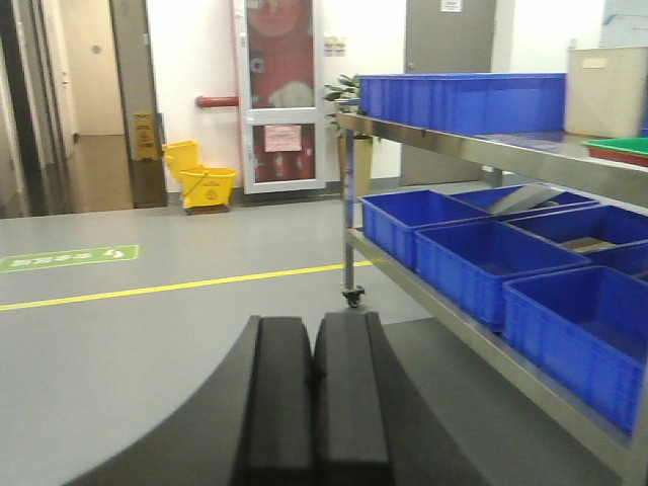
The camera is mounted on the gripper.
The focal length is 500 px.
Prompt: Quick one: depth of pixel [386, 405]?
A) 0.08 meters
B) 0.05 meters
Response: A

Prompt: Pixel [17, 406] and pixel [200, 53]: which of them is farther from the lens?
A) pixel [200, 53]
B) pixel [17, 406]
Response: A

Prompt: How far off is pixel [200, 53] from pixel [60, 305]?
A) 3.43 meters
B) 2.27 meters
Response: B

